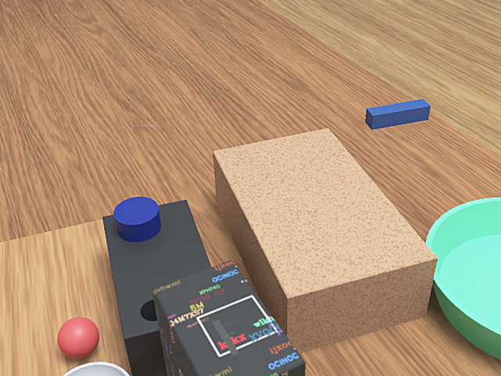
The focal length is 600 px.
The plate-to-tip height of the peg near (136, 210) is 1.6 cm.
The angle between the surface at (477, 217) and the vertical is 19 deg.
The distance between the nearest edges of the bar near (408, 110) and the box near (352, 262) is 10.4 cm.
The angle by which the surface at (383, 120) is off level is 90 deg.
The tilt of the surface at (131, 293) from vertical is 90 deg.
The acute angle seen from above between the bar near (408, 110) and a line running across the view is 16 deg.
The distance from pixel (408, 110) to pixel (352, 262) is 28.5 cm.
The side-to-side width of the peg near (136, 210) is 3.2 cm.
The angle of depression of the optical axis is 37 deg.
